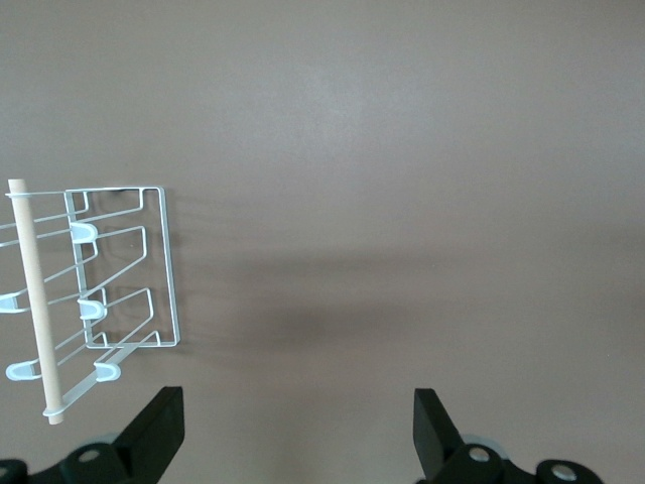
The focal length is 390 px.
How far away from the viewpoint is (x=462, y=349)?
1.844 ft

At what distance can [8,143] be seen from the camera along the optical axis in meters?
0.518

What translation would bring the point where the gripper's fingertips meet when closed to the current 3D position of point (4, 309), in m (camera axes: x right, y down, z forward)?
(-0.311, 0.000, 0.223)

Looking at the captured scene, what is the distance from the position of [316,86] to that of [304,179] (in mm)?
120

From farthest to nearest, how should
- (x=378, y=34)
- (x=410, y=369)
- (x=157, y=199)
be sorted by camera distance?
1. (x=410, y=369)
2. (x=157, y=199)
3. (x=378, y=34)

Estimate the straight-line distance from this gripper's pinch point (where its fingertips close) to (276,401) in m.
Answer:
0.456

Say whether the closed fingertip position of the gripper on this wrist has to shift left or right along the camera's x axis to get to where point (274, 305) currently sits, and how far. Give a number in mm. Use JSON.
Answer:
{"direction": "left", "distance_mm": 62}

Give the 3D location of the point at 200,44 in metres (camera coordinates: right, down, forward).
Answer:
(-0.159, -0.256, 0.492)

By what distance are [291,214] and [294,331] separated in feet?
0.551

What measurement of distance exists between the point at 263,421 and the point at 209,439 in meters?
0.090

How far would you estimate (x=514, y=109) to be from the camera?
0.500m

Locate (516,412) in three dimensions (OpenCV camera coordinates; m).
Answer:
(0.285, 0.249, 0.579)

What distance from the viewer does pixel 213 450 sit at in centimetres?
59.9

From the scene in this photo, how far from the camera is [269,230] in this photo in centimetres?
53.4

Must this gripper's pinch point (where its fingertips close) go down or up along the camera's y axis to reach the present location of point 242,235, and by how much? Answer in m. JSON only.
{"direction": "up", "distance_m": 0.077}

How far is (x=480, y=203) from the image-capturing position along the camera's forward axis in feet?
1.716

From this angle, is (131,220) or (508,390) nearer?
(131,220)

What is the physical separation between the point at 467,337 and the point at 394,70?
0.378 meters

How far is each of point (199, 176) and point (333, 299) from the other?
0.814ft

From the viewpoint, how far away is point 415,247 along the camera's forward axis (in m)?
0.535

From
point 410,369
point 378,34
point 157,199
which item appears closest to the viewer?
point 378,34

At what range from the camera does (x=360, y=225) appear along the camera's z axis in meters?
0.531

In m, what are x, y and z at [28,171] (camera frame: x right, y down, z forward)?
(-0.402, -0.101, 0.524)

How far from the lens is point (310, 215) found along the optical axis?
1.738 feet

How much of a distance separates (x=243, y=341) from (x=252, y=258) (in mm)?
124

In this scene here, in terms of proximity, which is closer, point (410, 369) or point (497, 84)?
point (497, 84)
